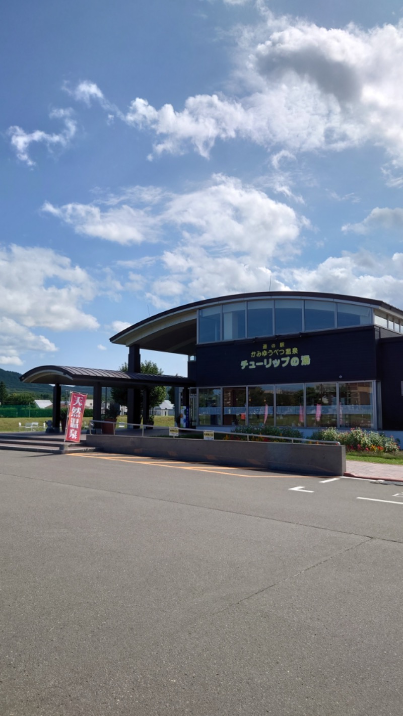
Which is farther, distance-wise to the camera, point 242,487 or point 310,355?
point 310,355

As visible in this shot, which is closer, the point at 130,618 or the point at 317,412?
the point at 130,618

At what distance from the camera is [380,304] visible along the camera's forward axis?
77.8ft

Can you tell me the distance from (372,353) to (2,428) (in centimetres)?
3279

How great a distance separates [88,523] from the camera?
27.0ft

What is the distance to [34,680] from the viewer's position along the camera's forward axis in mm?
3568

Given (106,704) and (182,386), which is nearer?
(106,704)

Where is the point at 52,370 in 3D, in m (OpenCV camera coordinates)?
(-7.22, 0.60, 25.80)

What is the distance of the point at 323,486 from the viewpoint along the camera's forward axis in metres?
13.1

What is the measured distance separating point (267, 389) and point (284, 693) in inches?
931

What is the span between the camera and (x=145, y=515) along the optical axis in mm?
8938

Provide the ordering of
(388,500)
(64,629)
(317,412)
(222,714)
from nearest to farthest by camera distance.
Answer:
(222,714)
(64,629)
(388,500)
(317,412)

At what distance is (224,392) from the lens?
28.6 meters

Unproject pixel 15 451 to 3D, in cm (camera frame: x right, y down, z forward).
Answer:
(-758, 384, 2180)

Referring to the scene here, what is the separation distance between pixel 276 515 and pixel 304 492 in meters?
3.01

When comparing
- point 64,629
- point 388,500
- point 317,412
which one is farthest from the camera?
point 317,412

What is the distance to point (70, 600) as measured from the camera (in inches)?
196

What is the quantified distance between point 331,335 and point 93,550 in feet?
65.4

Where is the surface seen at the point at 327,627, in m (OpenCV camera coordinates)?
(1.05, 2.25, 4.47)

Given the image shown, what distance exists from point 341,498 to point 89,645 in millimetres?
8067

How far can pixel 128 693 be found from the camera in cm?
341

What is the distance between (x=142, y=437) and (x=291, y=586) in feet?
51.3

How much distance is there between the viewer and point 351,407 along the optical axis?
2406 centimetres
